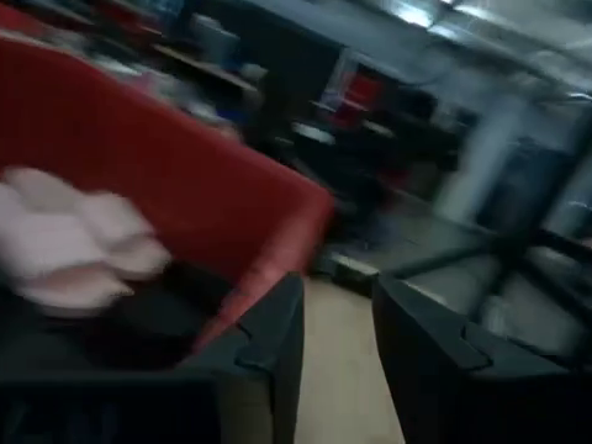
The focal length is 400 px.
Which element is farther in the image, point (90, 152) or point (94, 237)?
point (90, 152)

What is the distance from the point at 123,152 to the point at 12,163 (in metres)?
0.141

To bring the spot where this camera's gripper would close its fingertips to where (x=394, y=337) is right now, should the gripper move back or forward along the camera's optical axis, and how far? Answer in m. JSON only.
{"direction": "back", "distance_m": 0.023}

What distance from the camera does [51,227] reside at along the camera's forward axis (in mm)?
427

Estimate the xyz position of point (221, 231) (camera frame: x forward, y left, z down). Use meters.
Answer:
(0.605, 0.112, 0.014)

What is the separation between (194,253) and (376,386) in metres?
0.330

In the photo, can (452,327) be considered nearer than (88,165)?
Yes

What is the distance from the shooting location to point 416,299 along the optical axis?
8.7 centimetres

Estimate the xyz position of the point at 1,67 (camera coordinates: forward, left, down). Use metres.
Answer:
(0.457, 0.335, -0.176)

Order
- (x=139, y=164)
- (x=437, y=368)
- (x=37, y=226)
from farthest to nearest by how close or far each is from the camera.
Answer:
(x=139, y=164), (x=37, y=226), (x=437, y=368)

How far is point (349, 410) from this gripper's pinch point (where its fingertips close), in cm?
41.4

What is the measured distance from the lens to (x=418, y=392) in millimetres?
74

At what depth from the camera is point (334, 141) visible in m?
0.783

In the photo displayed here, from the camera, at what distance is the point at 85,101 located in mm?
584

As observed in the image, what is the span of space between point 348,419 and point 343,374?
0.257ft

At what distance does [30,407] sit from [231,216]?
56.6 cm

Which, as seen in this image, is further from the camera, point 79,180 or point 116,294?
point 79,180

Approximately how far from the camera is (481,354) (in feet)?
0.202

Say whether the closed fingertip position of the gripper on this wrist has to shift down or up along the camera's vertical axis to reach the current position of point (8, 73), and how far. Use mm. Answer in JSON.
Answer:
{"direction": "up", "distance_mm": 194}

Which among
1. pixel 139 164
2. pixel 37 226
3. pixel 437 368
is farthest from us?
pixel 139 164

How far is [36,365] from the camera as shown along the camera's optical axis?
1.088 ft

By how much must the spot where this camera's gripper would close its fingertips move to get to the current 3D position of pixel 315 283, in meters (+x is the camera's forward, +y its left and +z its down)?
(0.639, -0.024, 0.094)

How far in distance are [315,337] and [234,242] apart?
0.184 meters

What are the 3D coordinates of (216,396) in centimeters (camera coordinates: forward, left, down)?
(3.5, 0.7, 1.5)

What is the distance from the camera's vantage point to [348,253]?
0.826 metres

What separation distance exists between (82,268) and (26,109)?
0.249m

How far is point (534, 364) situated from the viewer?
0.195 feet
